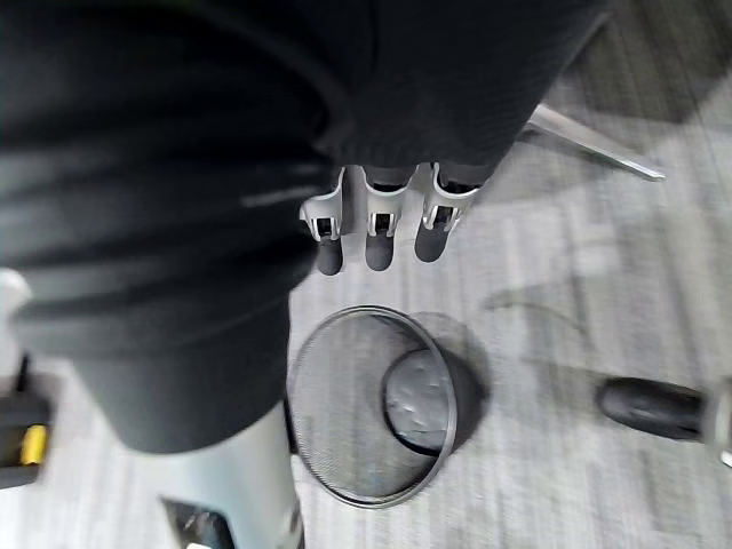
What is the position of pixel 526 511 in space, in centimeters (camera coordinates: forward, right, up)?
(49.1, 24.3, -31.7)

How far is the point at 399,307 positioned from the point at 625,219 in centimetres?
37.4

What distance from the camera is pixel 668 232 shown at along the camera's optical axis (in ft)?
1.59

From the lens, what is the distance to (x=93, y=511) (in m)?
0.98

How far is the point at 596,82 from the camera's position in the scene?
0.57m

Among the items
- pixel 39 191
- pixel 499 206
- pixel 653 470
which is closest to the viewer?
pixel 39 191

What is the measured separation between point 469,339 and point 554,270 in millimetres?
170

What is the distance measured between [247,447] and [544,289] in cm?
57.7

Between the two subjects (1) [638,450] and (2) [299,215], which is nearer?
(2) [299,215]

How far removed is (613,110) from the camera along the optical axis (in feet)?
1.80

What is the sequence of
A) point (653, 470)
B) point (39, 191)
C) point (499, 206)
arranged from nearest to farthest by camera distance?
1. point (39, 191)
2. point (653, 470)
3. point (499, 206)

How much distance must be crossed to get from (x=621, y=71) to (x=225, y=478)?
0.77m

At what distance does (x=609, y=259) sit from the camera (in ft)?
1.69

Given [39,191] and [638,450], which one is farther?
[638,450]

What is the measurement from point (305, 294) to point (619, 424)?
58.8cm

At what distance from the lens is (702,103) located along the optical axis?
0.49 meters

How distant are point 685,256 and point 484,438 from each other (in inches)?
15.02

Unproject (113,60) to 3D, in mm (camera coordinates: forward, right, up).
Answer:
(39, -27, 26)

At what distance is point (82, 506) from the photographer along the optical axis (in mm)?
1009

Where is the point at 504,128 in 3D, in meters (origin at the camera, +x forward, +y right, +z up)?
(0.067, 0.029, 0.031)

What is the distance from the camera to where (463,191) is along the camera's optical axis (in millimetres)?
123

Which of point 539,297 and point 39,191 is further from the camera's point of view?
point 539,297

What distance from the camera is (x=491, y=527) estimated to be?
1.659ft
